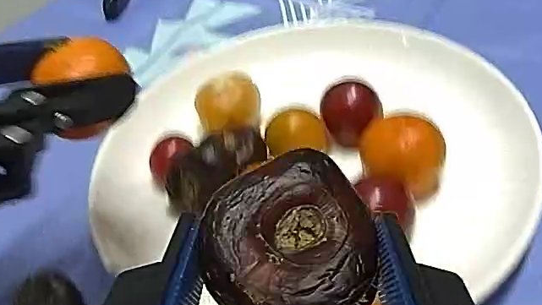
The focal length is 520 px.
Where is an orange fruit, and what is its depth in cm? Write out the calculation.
Position in the image: (402, 147)
Opposite edges: (366, 128), (440, 169)
Size in the image = √((440 − 366)² + (169 − 128)²) = 85 px
Physical size ≈ 4.5 cm
Distance = focal length × physical size / size in the image = 520 × 4.5 / 85 = 27.5 cm
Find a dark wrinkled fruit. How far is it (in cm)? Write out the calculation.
Position in the image: (285, 238)
Opposite edges: (212, 294), (369, 216)
Size in the image = √((369 − 212)² + (294 − 216)²) = 175 px
Physical size ≈ 3.8 cm
Distance = focal length × physical size / size in the image = 520 × 3.8 / 175 = 11.3 cm
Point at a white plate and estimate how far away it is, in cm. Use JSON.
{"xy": [478, 227], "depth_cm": 24.8}
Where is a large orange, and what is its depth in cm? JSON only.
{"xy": [78, 59], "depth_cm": 19.2}
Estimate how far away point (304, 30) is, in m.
0.382
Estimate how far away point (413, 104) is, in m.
0.337
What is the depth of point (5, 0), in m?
1.291
